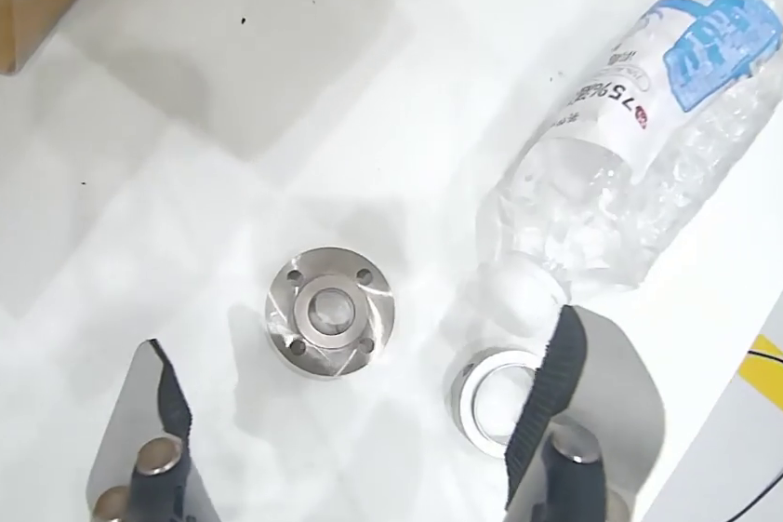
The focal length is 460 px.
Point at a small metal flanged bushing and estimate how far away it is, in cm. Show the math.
Pixel: (329, 305)
Opposite edges: (330, 247), (330, 377)
Size in pixels = 377 - 247 = 130 px
Real size ≈ 5.6 cm
Depth = focal length × real size / size in pixels = 460 × 5.6 / 130 = 19.8 cm
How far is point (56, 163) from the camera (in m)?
0.190
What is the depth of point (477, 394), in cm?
20.6
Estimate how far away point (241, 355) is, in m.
0.198
